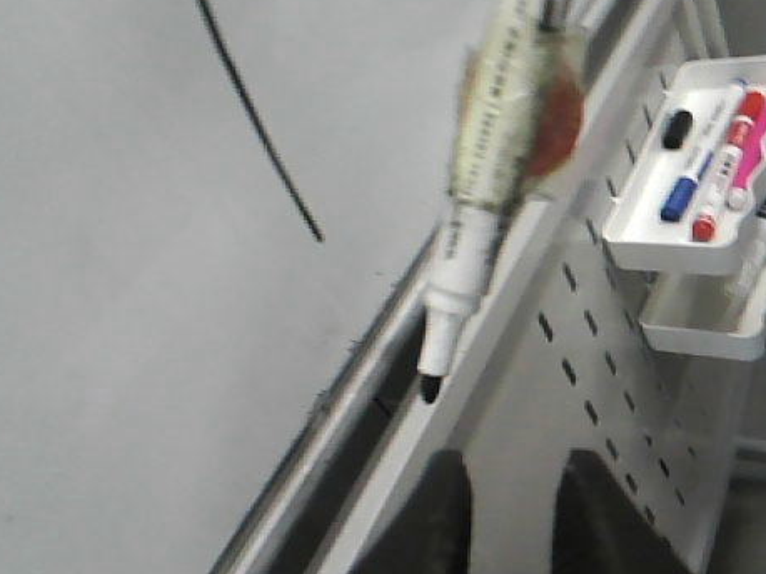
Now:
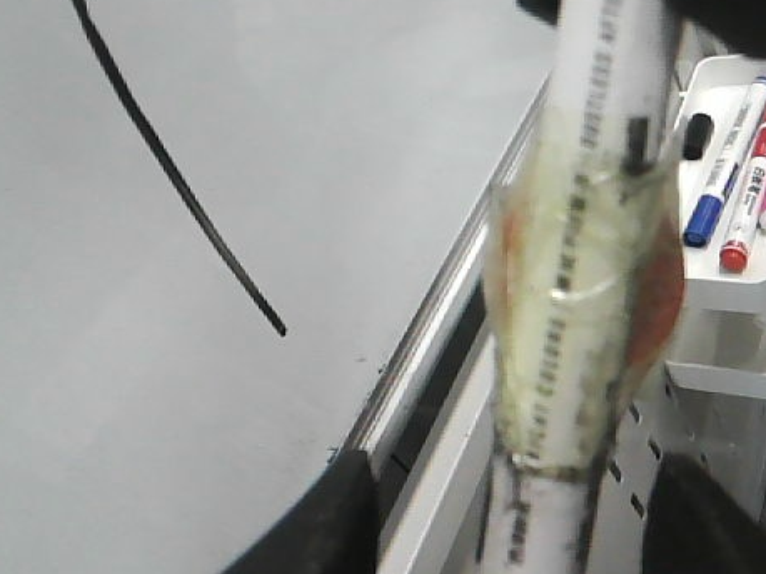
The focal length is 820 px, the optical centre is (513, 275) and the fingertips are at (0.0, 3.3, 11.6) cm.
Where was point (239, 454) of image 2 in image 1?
[283, 330]
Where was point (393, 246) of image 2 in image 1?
[407, 185]
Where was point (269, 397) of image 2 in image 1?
[308, 290]
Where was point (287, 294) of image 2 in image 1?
[325, 211]
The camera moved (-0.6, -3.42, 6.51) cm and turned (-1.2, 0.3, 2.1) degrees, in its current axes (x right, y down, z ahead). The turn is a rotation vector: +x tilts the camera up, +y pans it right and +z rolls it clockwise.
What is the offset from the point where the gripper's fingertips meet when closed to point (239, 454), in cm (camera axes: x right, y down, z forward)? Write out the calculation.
In image 1: (283, 330)
Lens distortion: small
With the camera's turn undone = (283, 330) rotated by (1.2, -0.3, -2.1) degrees = (281, 321)
Shift in y = 321 - 454 = -133 px
Pixels from centre = 321 - 275 = 46 px
Depth = (focal length · move down - pixels from centre · move ahead) / shift = (820 · (-3.42) - 46 · 6.51) / (-133) = (-2804.4 - 299.46) / (-133) = -3103.86 / (-133) = 23.3 cm
Right of the camera = (x - centre x) · depth / focal length = (239 - 513) · 23.3 / 820 = -7.8 cm
Down from the camera = (y - centre y) · depth / focal length = (454 - 275) · 23.3 / 820 = 5.1 cm
From the fingertips = (right, down, depth) - fingertips = (-7.8, 5.1, 23.3) - (0.0, 3.3, 11.6) = (-7.8, 1.8, 11.7) cm
Between the fingers? no
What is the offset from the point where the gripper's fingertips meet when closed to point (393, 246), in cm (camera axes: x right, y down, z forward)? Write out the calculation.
In image 1: (407, 185)
Lens distortion: small
With the camera's turn undone = (407, 185) rotated by (1.2, -0.3, -2.1) degrees = (399, 172)
Shift in y = 172 - 246 = -74 px
Pixels from centre = 172 - 275 = -103 px
Depth = (focal length · move down - pixels from centre · move ahead) / shift = (820 · (-3.42) - (-103) · 6.51) / (-74) = (-2804.4 - (-670.53)) / (-74) = -2133.87 / (-74) = 28.8 cm
Right of the camera = (x - centre x) · depth / focal length = (393 - 513) · 28.8 / 820 = -4.2 cm
Down from the camera = (y - centre y) · depth / focal length = (246 - 275) · 28.8 / 820 = -1.0 cm
From the fingertips = (right, down, depth) - fingertips = (-4.2, -1.0, 28.8) - (0.0, 3.3, 11.6) = (-4.2, -4.3, 17.2) cm
Between the fingers? no
